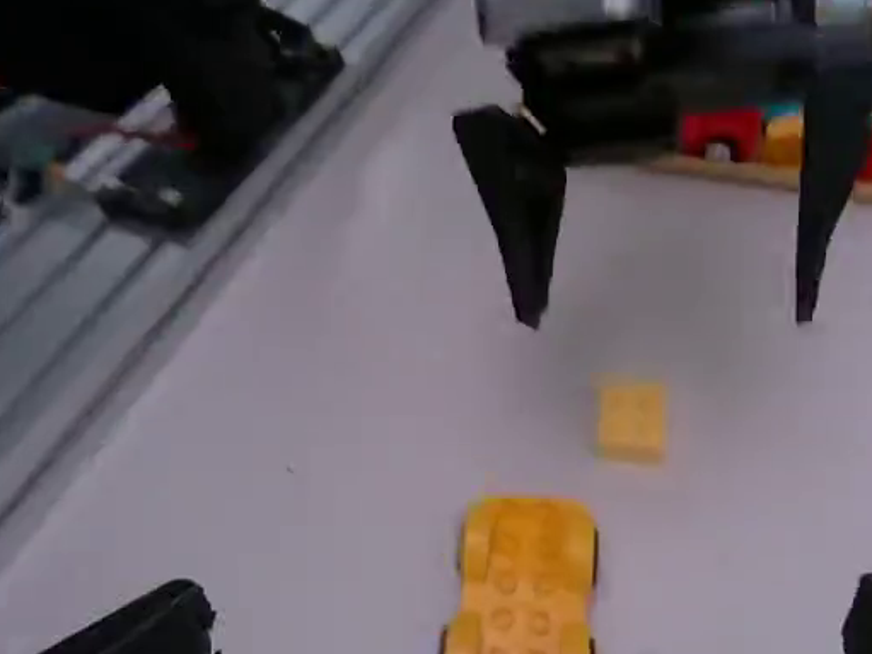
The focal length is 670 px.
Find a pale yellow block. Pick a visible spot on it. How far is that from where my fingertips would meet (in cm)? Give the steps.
Where the fingertips would meet: at (532, 615), depth ≈ 9.5 cm
Pale yellow block: at (633, 405), depth ≈ 33.5 cm
Forward = object depth − fingertip depth = 33.5 − 9.5 = 24.0 cm
Right of the fingertips ≈ 5.2 cm
Down from the fingertips ≈ -1.7 cm
Straight-line distance = √(forward² + right² + down²) = √(24.0² + 5.2² + (-1.7)²) = 24.6 cm
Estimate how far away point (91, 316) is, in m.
0.359
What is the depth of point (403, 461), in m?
0.338
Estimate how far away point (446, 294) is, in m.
0.407
